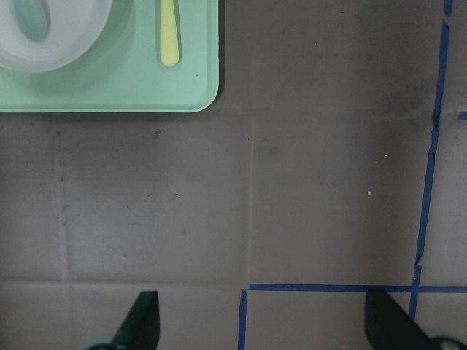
Where does the plate at column 76, row 22 sit, left or right, with respect to the gripper? left
How far is it, along the gripper's heading, from the fingertips to the plate at column 76, row 22? Measure in cm. 26.7
